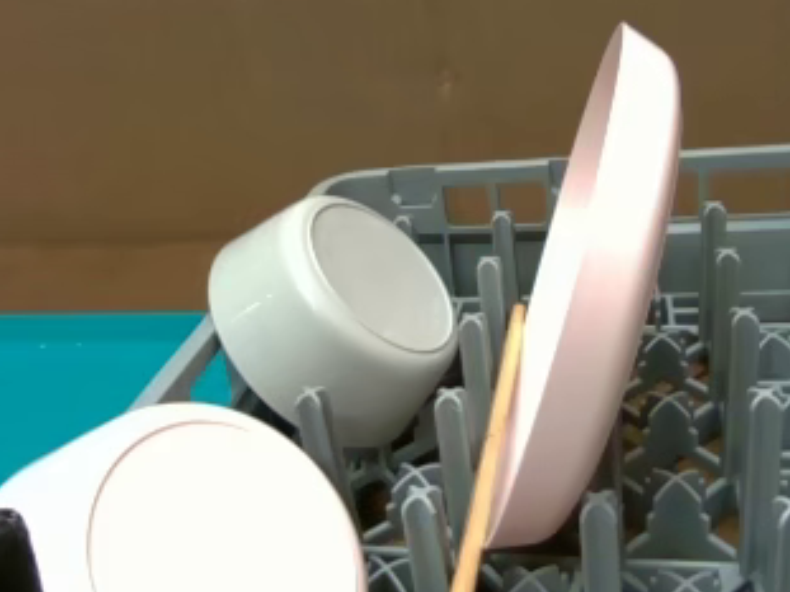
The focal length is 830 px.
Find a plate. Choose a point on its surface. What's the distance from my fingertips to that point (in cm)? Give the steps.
Where the fingertips would meet: at (425, 558), depth ≈ 9.5 cm
Plate: at (600, 285), depth ≈ 20.2 cm
Ahead = object depth − fingertip depth = 20.2 − 9.5 = 10.7 cm
Right of the fingertips ≈ 4.3 cm
Down from the fingertips ≈ -2.7 cm
Total distance = √(ahead² + right² + down²) = √(10.7² + 4.3² + (-2.7)²) = 11.8 cm
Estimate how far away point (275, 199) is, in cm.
68.3
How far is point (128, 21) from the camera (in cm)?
64.5
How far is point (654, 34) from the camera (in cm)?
55.0
